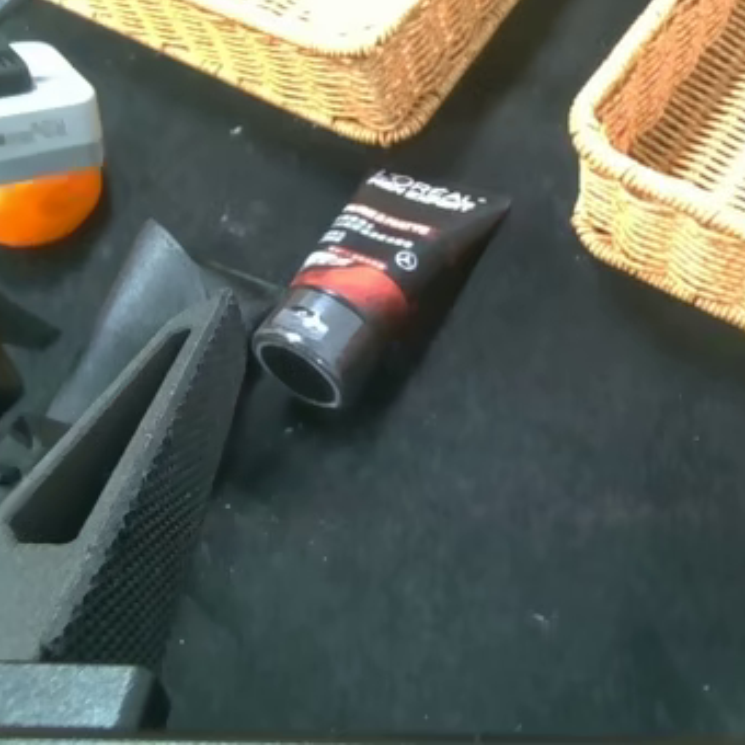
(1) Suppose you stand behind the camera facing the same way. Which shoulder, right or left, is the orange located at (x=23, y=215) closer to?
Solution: left
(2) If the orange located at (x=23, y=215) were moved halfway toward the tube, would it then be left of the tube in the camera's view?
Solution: yes
